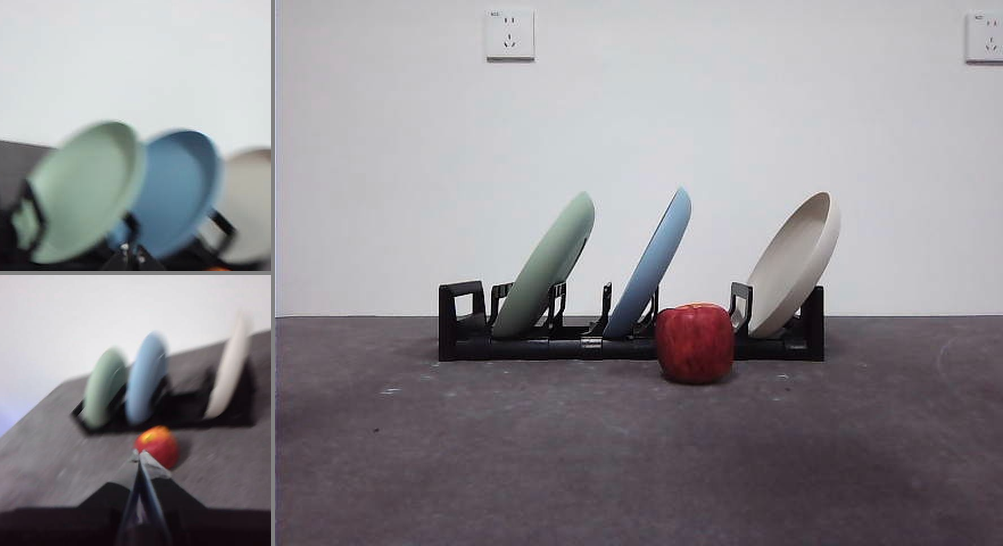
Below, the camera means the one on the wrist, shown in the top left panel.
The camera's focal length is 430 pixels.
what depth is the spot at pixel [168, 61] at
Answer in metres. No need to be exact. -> About 0.91 m
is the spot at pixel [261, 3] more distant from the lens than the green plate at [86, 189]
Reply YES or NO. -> YES
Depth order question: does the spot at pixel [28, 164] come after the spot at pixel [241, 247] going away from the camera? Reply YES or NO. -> YES
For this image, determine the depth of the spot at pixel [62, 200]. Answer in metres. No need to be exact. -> About 0.55 m
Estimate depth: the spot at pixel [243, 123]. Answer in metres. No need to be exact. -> About 1.06 m
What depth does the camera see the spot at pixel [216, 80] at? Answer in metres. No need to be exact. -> About 0.98 m
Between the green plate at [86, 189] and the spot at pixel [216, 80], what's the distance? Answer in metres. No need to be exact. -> About 0.53 m
